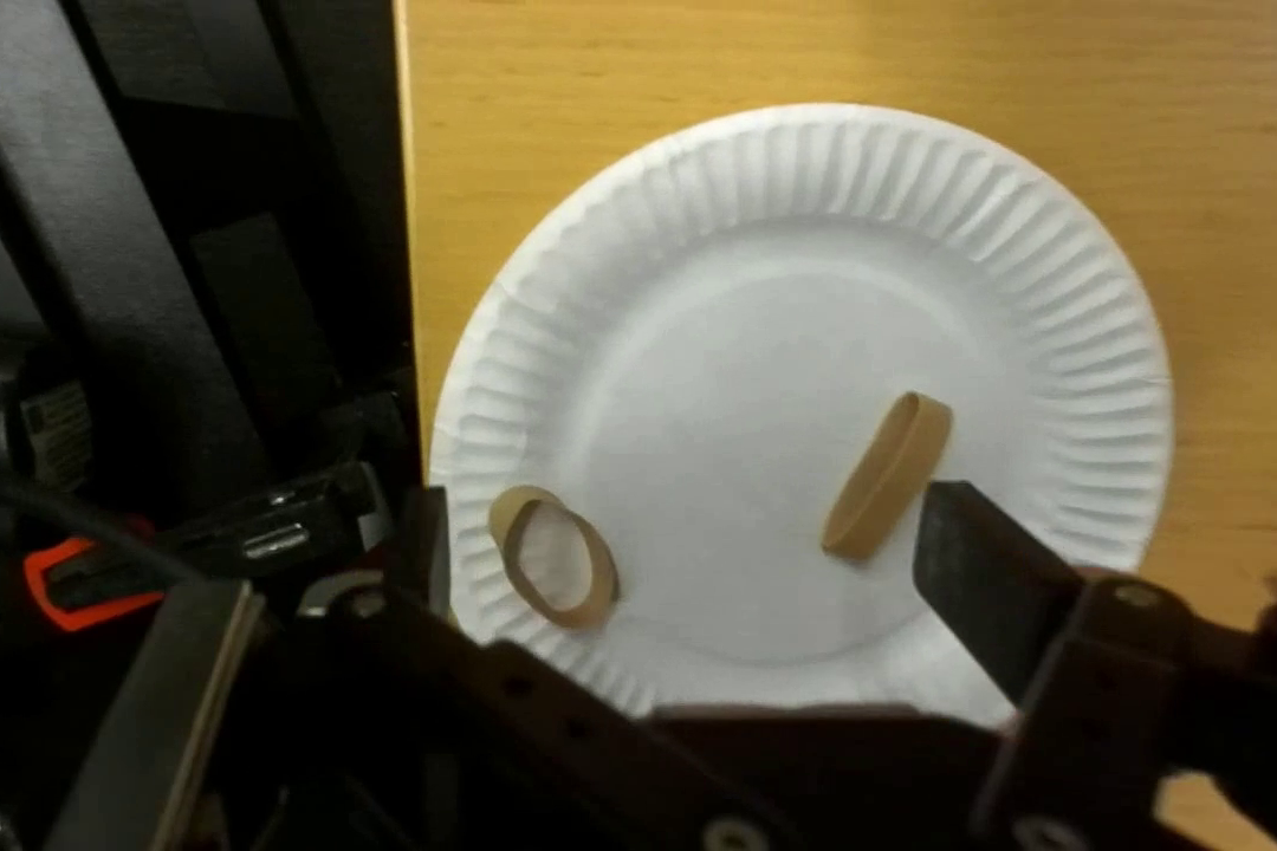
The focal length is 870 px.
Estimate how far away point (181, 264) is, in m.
0.26
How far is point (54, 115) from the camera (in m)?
0.24
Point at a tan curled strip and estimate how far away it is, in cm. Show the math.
Position in the image: (888, 480)
Opposite edges: (843, 555), (935, 400)
Span in pixels = sqrt((935 - 843)^2 + (555 - 400)^2) = 180 px
Real span: about 5.7 cm
Distance from the camera = focal length * real span / span in pixels = 870 * 5.7 / 180 = 27.6 cm
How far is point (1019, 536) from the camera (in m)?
0.14
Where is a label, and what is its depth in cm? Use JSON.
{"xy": [57, 417], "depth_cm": 23.2}
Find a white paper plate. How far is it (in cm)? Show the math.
Position in the image: (819, 258)
Opposite edges: (440, 402), (1171, 419)
Span in pixels = sqrt((1171 - 440)^2 + (419 - 402)^2) = 731 px
Real span: about 22.9 cm
Distance from the camera = focal length * real span / span in pixels = 870 * 22.9 / 731 = 27.3 cm
